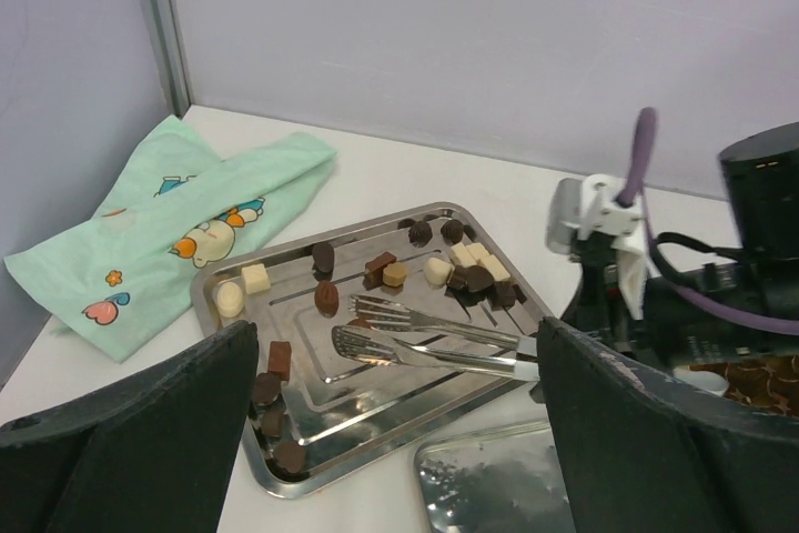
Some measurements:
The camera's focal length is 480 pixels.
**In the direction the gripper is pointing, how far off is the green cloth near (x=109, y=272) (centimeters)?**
21.1

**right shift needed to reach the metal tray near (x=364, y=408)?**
no

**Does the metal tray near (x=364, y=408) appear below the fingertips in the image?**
yes

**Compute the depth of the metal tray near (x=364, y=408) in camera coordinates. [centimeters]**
44.3

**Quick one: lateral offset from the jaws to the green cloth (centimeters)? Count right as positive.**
-28.1

